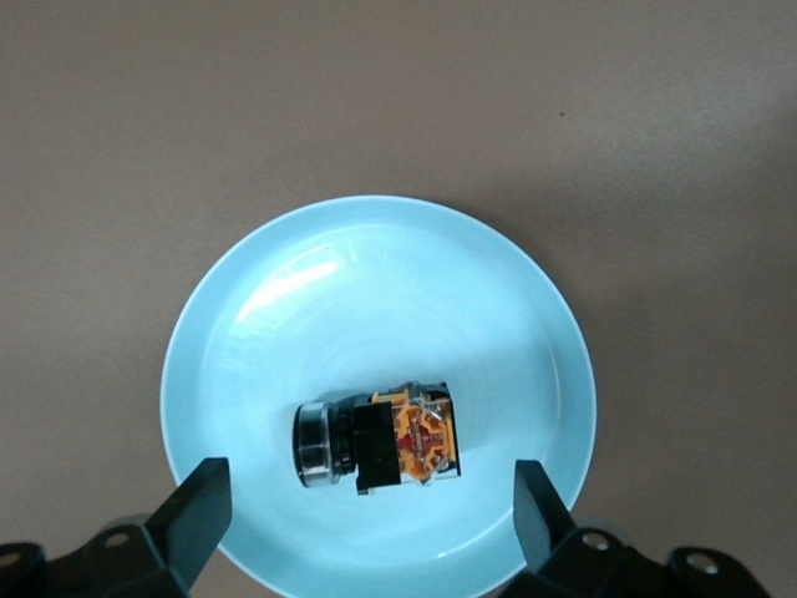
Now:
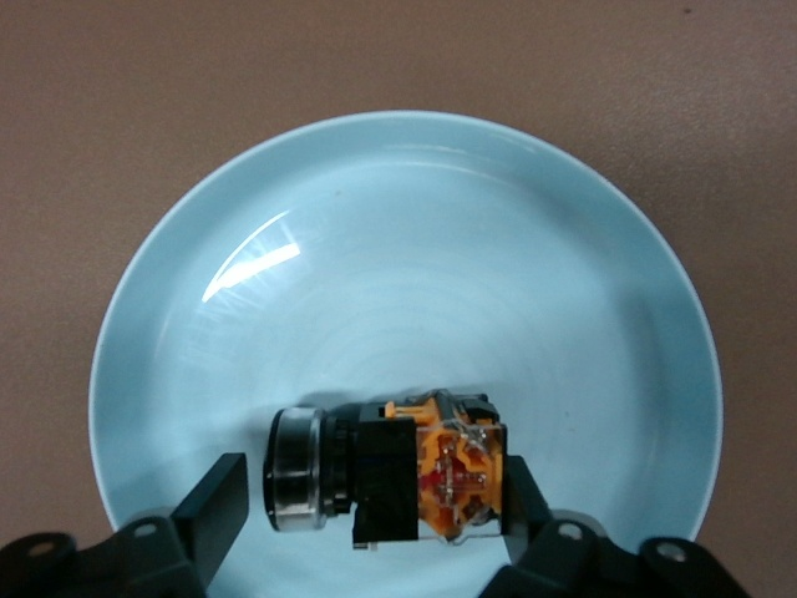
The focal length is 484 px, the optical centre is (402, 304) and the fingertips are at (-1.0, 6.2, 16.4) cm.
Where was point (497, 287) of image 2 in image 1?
[441, 309]
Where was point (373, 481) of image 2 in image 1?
[366, 446]
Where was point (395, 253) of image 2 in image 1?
[368, 287]
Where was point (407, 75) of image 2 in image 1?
[371, 165]
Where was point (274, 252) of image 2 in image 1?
[284, 289]
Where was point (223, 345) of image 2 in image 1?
[250, 355]
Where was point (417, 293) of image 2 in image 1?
[386, 314]
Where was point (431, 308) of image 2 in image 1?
[396, 324]
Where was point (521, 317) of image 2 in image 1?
[459, 329]
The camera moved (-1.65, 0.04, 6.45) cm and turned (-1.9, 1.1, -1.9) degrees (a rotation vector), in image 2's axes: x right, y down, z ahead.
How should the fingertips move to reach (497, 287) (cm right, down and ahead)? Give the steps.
In image 1: (441, 309)
Lens distortion: small
Without the rotation = (441, 309) rotated by (1.9, -1.1, 1.9) degrees = (432, 294)
Disparity in x = 432 - 497 = -65 px
Pixels from centre = 432 - 402 = 30 px
Depth = (focal length · move right - pixels from centre · move ahead) / disparity = (484 · (-1.65) - 30 · 6.45) / (-65) = (-798.6 - 193.5) / (-65) = -992.1 / (-65) = 15.3 cm
Right of the camera = (x - centre x) · depth / focal length = (497 - 402) · 15.3 / 484 = 3.0 cm
Down from the camera = (y - centre y) · depth / focal length = (287 - 304) · 15.3 / 484 = -0.5 cm
Offset = (right, down, depth) - fingertips = (3.0, -0.5, 15.3) - (-1.0, 6.2, 16.4) = (4.0, -6.7, -1.1) cm
Would closing now pinch that exact spot? no
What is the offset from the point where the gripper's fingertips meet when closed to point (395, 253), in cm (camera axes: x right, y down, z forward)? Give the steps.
In image 1: (368, 287)
Lens distortion: small
Without the rotation = (368, 287) rotated by (1.9, -1.1, 1.9) degrees = (359, 270)
Disparity in x = 359 - 395 = -36 px
Pixels from centre = 359 - 402 = -43 px
Depth = (focal length · move right - pixels from centre · move ahead) / disparity = (484 · (-1.65) - (-43) · 6.45) / (-36) = (-798.6 - (-277.35)) / (-36) = -521.25 / (-36) = 14.5 cm
Right of the camera = (x - centre x) · depth / focal length = (395 - 402) · 14.5 / 484 = -0.2 cm
Down from the camera = (y - centre y) · depth / focal length = (253 - 304) · 14.5 / 484 = -1.5 cm
Offset = (right, down, depth) - fingertips = (-0.2, -1.5, 14.5) - (-1.0, 6.2, 16.4) = (0.8, -7.7, -1.9) cm
Would closing now pinch that exact spot? no
